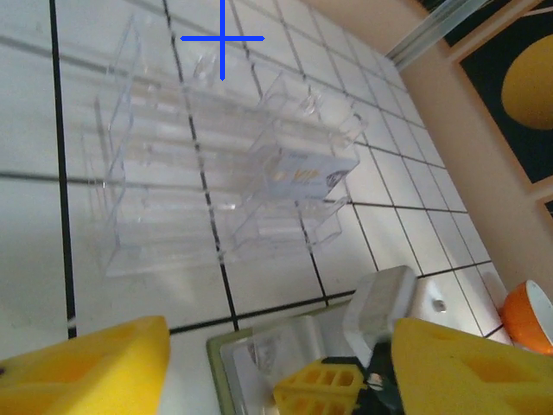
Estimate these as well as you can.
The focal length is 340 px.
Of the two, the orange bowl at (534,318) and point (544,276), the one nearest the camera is the orange bowl at (534,318).
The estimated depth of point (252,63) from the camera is 0.400 metres.
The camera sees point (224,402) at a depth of 0.204 metres.
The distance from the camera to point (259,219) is 0.295 metres.
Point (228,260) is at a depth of 0.256 metres.
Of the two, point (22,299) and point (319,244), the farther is point (319,244).
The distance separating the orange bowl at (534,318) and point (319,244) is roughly 0.386 metres.
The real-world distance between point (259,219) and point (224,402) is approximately 0.142 metres.
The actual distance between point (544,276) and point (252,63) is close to 0.635 metres.
